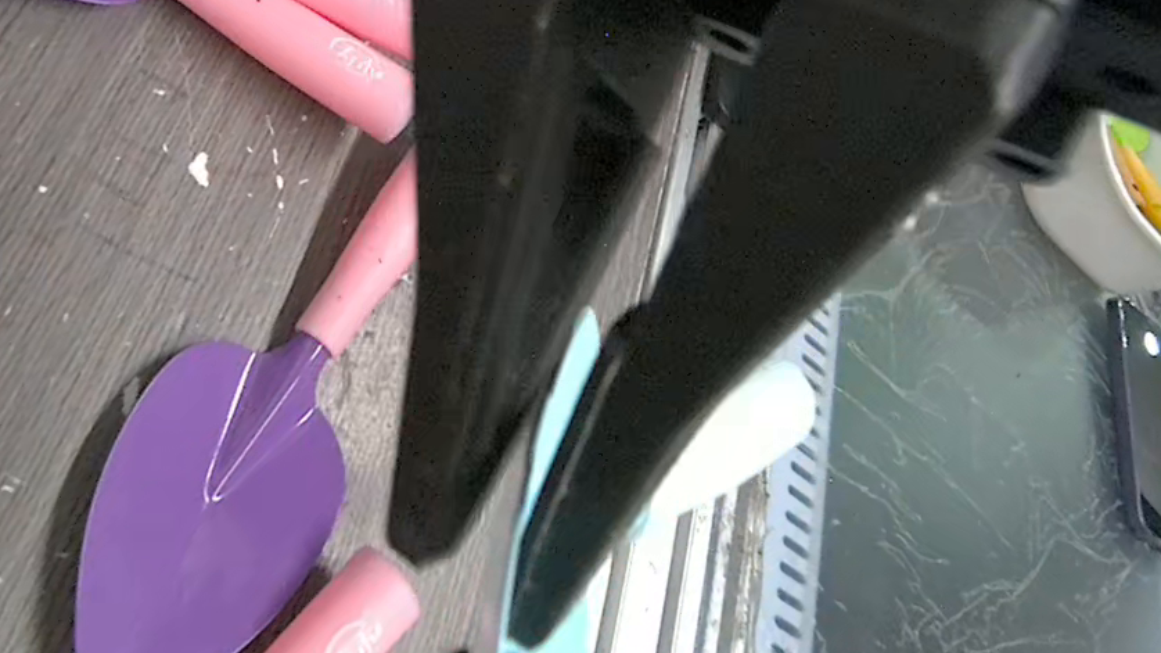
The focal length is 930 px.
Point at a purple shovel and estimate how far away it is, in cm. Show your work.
Pixel: (223, 483)
Edge pixels: (142, 398), (343, 465)
Size in the image = sqrt((343 - 142)**2 + (465 - 398)**2) = 212 px
Actual size ~ 6.6 cm
Distance from the camera = focal length * actual size / size in the image = 930 * 6.6 / 212 = 29.0 cm
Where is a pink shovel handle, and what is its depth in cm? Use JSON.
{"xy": [334, 643], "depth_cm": 25.7}
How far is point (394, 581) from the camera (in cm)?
26.7
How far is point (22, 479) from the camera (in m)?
0.253
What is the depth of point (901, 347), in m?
0.512
